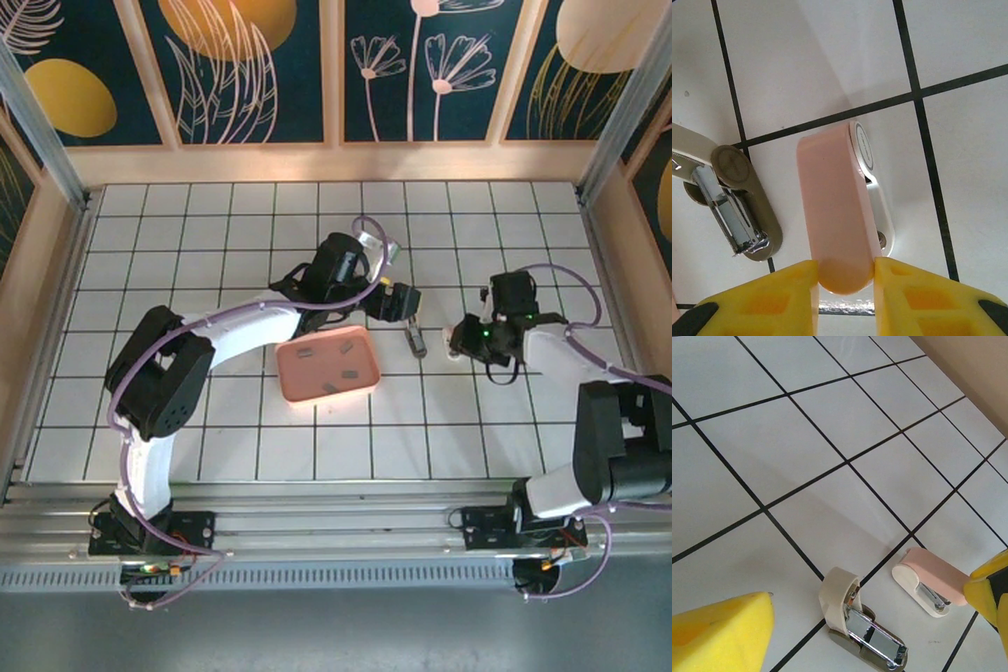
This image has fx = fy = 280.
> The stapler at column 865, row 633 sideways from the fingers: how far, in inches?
0.5 in left
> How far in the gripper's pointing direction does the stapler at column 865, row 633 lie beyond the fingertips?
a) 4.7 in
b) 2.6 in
b) 2.6 in
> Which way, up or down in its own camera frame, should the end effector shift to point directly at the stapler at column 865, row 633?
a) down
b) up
a) down
